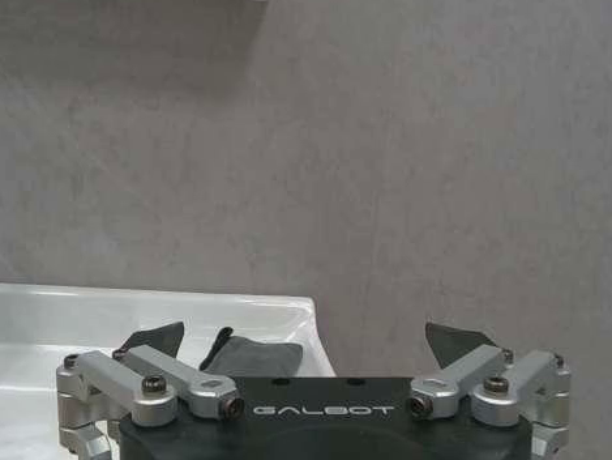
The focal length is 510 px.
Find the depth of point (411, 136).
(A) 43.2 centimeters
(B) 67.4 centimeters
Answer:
B
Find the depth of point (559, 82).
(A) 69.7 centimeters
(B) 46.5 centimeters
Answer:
A
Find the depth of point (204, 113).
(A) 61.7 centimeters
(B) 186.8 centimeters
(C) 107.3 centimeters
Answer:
A
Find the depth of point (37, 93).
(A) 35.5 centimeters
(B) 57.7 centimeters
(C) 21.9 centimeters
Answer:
B
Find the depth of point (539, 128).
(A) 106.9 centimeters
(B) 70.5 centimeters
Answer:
B
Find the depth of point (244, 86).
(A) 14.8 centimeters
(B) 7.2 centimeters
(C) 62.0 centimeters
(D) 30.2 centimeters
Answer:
C
